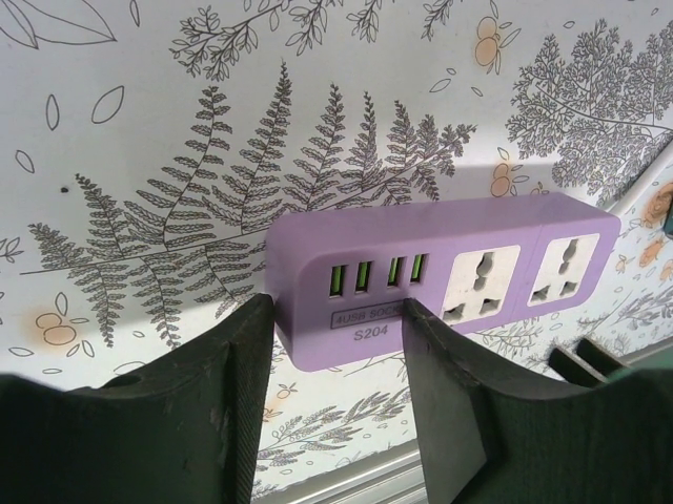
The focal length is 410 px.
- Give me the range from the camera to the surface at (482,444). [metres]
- About 0.060 m.
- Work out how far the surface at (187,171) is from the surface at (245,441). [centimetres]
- Just about 8.0 cm.
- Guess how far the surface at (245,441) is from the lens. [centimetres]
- About 10.2 cm from the camera.
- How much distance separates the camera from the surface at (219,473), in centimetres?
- Looks like 8.2 cm.
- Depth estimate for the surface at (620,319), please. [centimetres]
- Close to 30.0 cm.
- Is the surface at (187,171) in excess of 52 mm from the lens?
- yes
